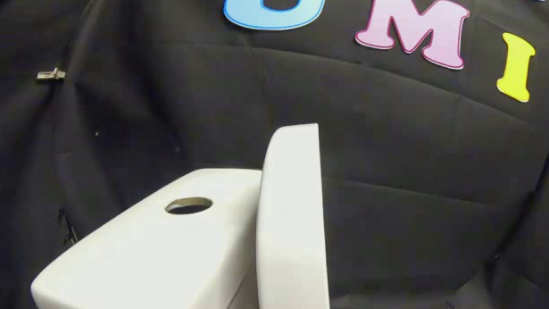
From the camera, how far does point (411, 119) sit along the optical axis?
2.471ft

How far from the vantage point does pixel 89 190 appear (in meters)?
0.834

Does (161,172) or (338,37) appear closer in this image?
(338,37)

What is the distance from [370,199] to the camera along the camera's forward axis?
31.47 inches

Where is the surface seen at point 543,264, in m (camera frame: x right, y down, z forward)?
(0.967, 0.399, 0.651)

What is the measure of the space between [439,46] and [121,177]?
1051 millimetres

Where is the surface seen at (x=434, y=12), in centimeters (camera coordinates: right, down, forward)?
(43.5, -54.4, 71.2)

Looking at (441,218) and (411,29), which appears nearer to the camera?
(411,29)

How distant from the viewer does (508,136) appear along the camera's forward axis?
0.747 metres

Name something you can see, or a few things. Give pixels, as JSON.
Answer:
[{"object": "round flush button", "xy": [188, 205]}, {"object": "tank", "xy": [152, 282]}]

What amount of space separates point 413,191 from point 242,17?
76.6 centimetres

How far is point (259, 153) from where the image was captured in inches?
31.05

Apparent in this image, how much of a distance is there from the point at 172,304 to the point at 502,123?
3.328 feet

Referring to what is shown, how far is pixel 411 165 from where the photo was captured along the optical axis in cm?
77.5

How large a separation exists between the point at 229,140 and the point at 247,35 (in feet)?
1.102

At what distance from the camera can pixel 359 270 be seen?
2.793ft

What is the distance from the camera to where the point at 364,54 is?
0.733 m
